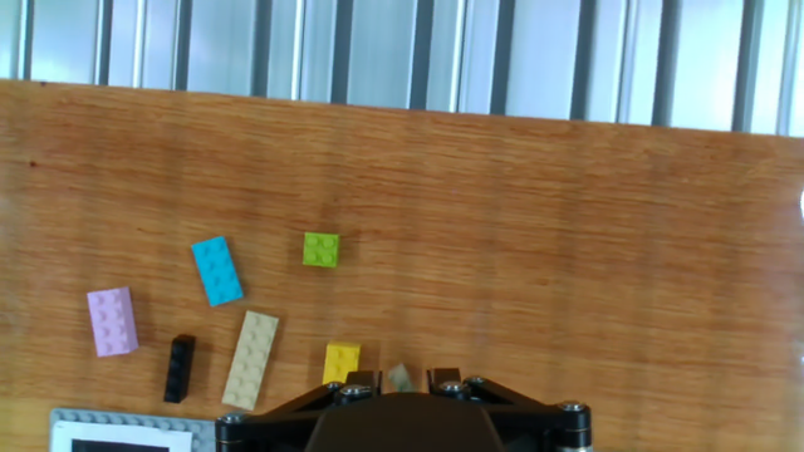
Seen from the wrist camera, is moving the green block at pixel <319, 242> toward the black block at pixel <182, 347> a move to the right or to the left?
left
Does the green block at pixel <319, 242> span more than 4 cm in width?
nope
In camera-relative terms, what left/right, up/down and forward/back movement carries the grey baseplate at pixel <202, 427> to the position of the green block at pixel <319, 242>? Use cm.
right: 6.1 cm, up: 9.4 cm, back: 1.3 cm
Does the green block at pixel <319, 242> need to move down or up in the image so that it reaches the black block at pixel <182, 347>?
down
